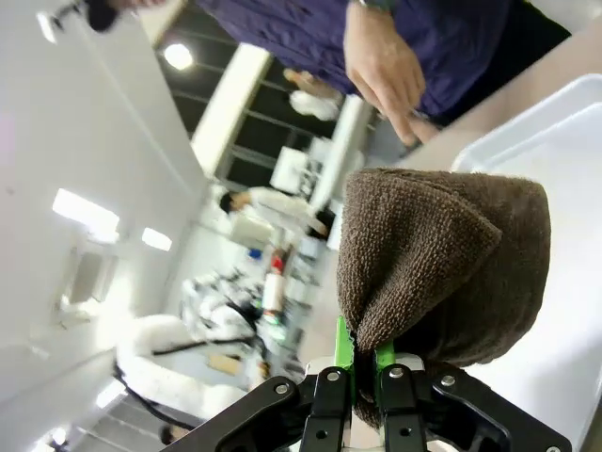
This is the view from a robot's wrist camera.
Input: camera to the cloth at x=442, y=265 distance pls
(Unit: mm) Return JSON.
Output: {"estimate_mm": 104}
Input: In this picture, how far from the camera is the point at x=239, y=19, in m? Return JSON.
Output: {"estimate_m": 0.583}
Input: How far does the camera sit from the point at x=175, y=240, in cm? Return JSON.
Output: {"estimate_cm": 529.1}
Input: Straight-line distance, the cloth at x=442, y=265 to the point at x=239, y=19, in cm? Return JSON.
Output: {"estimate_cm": 67.0}
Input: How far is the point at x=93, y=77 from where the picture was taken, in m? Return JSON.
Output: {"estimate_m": 1.905}
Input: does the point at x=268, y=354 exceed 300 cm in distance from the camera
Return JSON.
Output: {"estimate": false}
